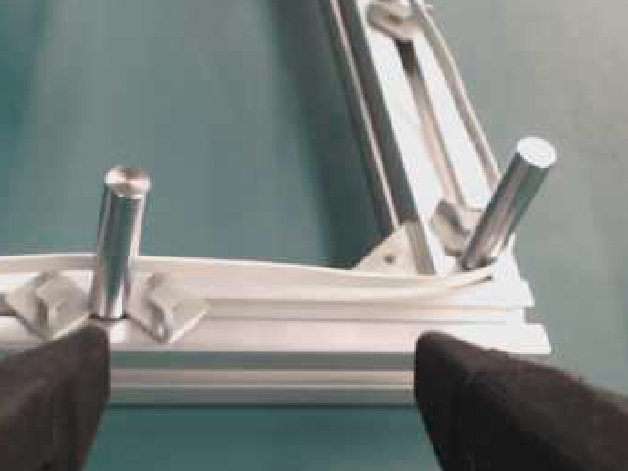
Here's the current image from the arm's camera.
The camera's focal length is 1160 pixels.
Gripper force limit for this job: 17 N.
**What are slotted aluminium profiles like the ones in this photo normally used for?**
Building frames and structures

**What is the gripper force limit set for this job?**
17 N

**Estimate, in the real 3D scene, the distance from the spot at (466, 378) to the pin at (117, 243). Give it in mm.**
Roughly 192 mm

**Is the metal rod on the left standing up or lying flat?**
Standing up

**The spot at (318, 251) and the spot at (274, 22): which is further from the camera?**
The spot at (274, 22)

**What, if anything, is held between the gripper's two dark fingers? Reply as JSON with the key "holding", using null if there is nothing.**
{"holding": null}

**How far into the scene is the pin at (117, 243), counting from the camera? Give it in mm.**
Roughly 320 mm

